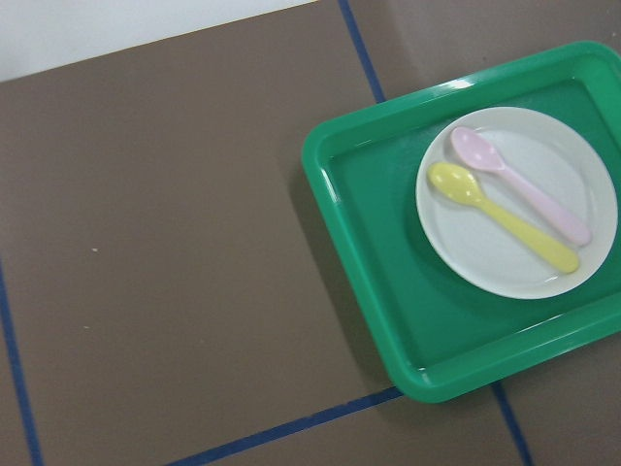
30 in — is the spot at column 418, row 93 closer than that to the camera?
yes
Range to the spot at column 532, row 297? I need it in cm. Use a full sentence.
From the viewpoint of this photo, the spot at column 532, row 297 is 39.9 cm away.
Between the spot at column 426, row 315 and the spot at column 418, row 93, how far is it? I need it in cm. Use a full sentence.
The direct distance between the spot at column 418, row 93 and the spot at column 426, row 315 works out to 20.4 cm.
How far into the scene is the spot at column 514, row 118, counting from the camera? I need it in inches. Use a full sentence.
The z-distance from the camera to the spot at column 514, row 118 is 17.0 in.
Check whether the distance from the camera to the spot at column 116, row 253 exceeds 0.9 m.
no
